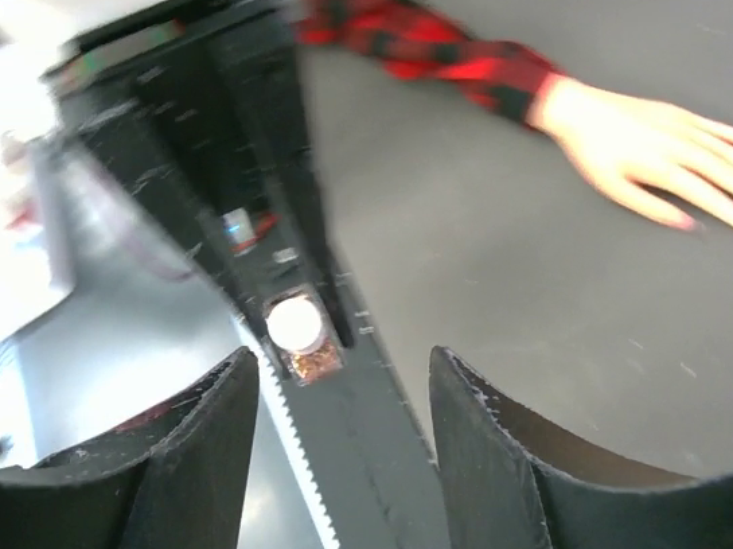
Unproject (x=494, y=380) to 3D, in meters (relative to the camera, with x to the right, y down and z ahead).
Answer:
(0.110, 0.091, 0.455)

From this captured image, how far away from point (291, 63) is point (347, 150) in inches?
16.45

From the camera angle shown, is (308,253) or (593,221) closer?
(308,253)

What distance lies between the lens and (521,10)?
51.6 cm

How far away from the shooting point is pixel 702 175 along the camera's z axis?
40.7 centimetres

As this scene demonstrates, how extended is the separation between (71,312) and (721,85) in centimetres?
73.5

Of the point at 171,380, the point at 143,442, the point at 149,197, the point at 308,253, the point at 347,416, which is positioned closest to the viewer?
the point at 143,442

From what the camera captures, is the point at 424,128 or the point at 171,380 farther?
the point at 171,380

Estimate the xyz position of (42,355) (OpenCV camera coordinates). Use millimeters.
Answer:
(-420, 105, 668)

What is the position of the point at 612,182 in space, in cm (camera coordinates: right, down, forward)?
(19.9, -7.4, 42.8)

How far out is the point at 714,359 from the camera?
396 millimetres

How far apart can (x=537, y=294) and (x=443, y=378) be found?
0.354 meters

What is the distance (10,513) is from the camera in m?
0.043

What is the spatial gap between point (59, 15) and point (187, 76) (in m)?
0.034

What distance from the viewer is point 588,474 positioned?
0.066m

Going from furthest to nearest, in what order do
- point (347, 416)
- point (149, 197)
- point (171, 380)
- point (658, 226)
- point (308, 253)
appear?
point (171, 380) > point (347, 416) > point (658, 226) > point (308, 253) > point (149, 197)

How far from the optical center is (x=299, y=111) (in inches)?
6.29

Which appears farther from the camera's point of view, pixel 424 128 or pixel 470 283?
pixel 424 128

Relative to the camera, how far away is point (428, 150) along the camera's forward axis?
0.523m

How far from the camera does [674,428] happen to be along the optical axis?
0.397 meters

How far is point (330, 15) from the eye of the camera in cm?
54.2

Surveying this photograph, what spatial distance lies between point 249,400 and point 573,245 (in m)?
0.384

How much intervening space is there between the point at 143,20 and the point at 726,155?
426mm
